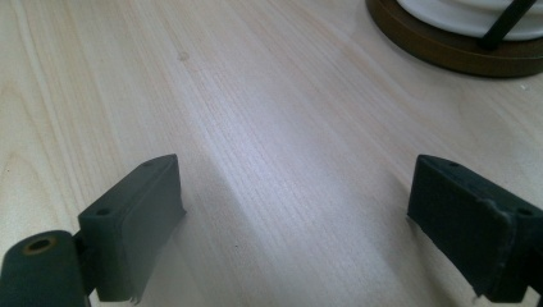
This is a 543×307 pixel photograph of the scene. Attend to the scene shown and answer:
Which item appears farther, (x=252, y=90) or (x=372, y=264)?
(x=252, y=90)

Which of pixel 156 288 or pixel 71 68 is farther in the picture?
pixel 71 68

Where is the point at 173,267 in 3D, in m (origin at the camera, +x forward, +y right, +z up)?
(0.094, -0.033, -0.039)

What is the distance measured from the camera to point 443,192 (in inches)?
2.93

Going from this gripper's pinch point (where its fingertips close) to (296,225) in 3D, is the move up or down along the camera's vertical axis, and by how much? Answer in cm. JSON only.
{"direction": "down", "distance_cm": 2.0}

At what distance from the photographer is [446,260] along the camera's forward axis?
0.09 metres

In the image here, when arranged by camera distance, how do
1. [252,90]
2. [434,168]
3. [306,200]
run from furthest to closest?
[252,90] > [306,200] > [434,168]

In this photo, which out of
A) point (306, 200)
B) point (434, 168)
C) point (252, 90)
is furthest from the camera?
point (252, 90)

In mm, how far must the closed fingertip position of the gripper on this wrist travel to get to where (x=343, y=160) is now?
21

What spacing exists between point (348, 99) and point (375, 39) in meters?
0.04

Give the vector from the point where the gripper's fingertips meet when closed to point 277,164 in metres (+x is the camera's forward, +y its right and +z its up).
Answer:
(0.000, -0.006, 0.002)

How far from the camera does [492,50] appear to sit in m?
0.12

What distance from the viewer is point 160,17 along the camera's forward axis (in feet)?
0.51

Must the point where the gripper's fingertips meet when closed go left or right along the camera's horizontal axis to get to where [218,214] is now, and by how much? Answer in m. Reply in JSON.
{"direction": "left", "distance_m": 0.028}

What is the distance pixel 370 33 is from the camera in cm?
14.9

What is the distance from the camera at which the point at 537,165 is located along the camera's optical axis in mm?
111

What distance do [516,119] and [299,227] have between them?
0.11 metres

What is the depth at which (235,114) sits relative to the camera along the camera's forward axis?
12.4 cm

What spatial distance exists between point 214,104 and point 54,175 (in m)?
0.07

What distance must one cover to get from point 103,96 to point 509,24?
0.584ft

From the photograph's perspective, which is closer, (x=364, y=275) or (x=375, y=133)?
(x=364, y=275)

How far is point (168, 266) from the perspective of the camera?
94 millimetres

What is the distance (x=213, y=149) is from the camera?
11.5 centimetres

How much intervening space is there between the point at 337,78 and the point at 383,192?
0.06 metres

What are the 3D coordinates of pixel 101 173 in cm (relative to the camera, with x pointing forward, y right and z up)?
(11.0, -6.7, -0.8)

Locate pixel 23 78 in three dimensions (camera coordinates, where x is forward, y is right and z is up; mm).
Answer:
(133, -119, 36)

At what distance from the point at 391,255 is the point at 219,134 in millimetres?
80
